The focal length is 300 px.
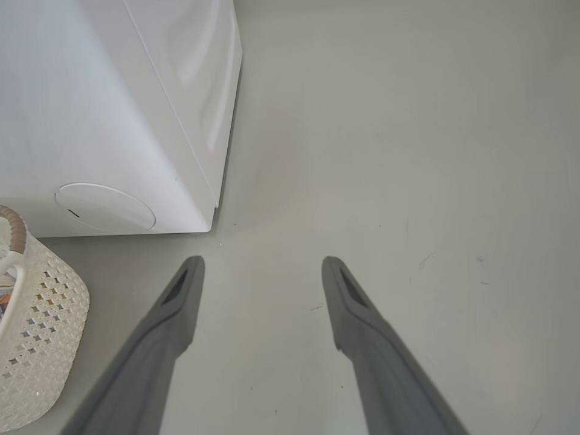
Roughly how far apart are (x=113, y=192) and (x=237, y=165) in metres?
0.191

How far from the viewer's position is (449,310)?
1.044 ft

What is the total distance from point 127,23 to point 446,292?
36.8cm

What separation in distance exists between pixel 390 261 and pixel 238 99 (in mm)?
370

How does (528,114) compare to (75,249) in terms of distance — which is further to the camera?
(528,114)

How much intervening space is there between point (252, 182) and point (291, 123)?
0.128 m

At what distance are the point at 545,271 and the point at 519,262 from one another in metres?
0.025

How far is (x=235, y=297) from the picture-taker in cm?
33.6

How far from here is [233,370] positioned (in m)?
0.298

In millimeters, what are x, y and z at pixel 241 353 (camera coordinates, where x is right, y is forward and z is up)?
(-50, 306, -140)

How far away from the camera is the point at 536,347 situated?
295mm

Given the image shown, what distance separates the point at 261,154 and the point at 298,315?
24.0cm

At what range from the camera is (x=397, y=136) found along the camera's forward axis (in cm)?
44.5

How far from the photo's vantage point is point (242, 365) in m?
0.300

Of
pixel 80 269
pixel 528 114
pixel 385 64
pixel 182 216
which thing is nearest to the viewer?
pixel 182 216

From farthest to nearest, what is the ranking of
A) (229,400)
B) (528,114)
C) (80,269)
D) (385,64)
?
(385,64)
(528,114)
(80,269)
(229,400)

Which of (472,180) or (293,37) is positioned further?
(293,37)

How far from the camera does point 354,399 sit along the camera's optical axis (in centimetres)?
28.1

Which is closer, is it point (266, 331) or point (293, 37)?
point (266, 331)

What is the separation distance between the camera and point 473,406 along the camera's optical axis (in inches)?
10.79

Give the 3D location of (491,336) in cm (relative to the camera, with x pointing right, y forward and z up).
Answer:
(19.0, 30.3, -11.3)

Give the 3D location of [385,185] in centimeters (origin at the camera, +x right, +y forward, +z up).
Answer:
(12.1, 40.2, 4.1)

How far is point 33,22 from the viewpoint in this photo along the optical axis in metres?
0.143
